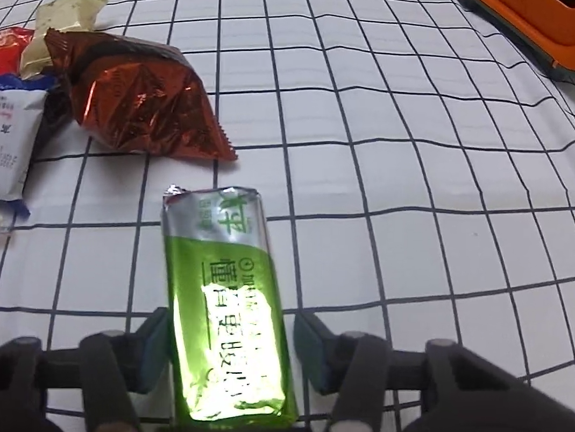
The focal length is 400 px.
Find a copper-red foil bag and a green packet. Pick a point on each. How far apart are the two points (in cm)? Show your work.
Copper-red foil bag: pixel (137, 96), depth ≈ 17.3 cm
Green packet: pixel (233, 373), depth ≈ 12.8 cm
Offset in the image plane ≈ 11.6 cm
Depth offset = 17.3 - 12.8 = 4.5 cm
Distance = √(offset in the image plane² + depth offset²) = √(11.6² + 4.5²) = 12.4 cm
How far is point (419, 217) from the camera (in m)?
0.20
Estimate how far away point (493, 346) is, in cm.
16.0
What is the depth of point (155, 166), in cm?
21.9
